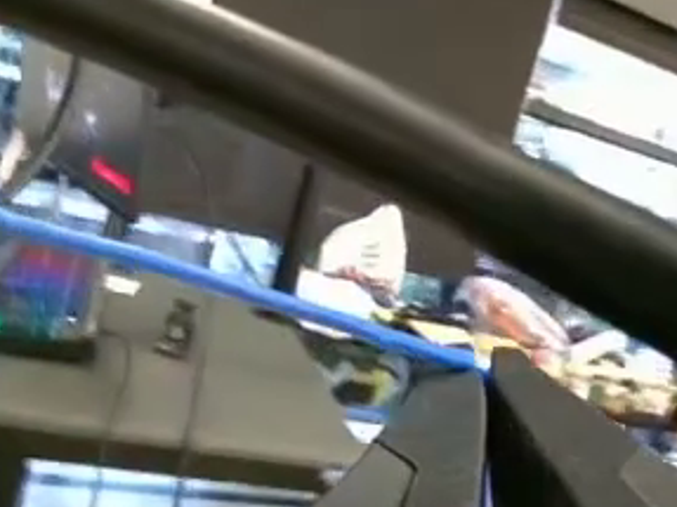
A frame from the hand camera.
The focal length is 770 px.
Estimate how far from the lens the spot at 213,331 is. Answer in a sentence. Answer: The spot at 213,331 has a depth from the camera of 3.6 feet.
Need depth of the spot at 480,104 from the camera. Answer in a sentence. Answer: The spot at 480,104 has a depth from the camera of 11.1 feet.
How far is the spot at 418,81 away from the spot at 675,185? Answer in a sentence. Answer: In the real scene, the spot at 418,81 and the spot at 675,185 are separated by 5.1 feet, point to point.
